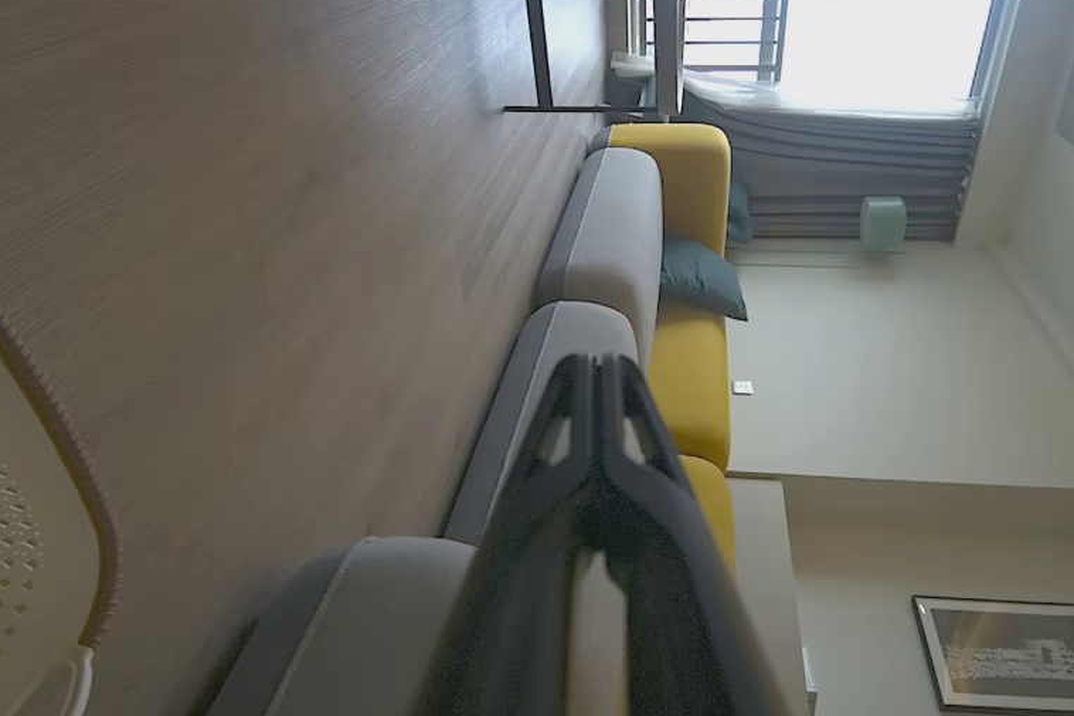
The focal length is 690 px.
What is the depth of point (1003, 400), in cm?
260.5
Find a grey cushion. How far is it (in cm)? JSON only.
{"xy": [600, 270], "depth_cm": 202.6}
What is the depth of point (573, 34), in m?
2.470
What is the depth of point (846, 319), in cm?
309.6
